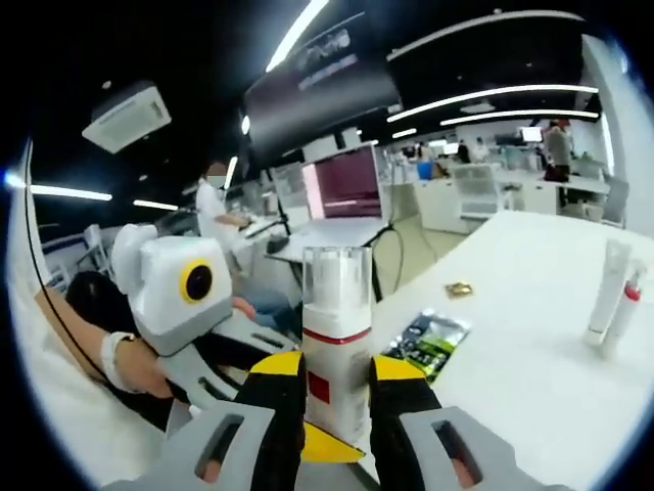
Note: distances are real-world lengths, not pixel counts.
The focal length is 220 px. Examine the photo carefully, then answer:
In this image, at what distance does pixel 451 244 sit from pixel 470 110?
3.576 meters

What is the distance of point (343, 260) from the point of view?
0.273 ft

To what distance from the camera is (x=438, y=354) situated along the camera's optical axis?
0.309 m

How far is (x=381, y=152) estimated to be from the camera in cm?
452.6

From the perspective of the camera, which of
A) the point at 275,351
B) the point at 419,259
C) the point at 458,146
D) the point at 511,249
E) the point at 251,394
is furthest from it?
the point at 458,146

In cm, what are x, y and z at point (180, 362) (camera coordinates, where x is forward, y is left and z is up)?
(9.5, 9.9, -6.6)

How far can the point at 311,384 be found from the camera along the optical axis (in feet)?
0.322

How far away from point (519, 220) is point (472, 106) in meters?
4.560

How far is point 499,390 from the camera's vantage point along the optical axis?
0.202m

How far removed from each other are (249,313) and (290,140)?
63.4cm

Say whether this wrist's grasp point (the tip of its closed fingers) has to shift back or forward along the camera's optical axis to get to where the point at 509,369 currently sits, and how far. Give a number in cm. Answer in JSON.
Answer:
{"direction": "forward", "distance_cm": 9.5}

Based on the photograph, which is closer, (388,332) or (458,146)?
(388,332)

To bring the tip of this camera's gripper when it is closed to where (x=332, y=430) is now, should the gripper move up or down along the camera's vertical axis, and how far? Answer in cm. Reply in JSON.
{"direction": "down", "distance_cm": 4.7}

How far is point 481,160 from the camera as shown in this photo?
12.021 ft

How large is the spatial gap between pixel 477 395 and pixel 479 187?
1.929 m

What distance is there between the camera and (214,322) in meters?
0.132

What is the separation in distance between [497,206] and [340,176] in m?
1.629

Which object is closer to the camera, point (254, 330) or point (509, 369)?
point (254, 330)

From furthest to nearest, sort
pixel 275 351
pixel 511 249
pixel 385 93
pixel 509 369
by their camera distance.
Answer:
pixel 511 249 > pixel 385 93 > pixel 509 369 > pixel 275 351

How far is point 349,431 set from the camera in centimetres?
9.8

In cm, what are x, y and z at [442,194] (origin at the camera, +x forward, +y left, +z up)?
(249.2, -131.8, 78.7)

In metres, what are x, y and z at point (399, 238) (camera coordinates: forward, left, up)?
(3.056, -0.847, 0.248)

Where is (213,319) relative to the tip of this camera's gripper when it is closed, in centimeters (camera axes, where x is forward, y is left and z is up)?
(0.2, 10.2, 1.0)

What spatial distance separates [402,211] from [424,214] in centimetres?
83.4

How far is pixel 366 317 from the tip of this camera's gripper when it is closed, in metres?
0.047

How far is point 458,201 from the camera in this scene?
182.0 centimetres

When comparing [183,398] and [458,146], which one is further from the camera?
[458,146]
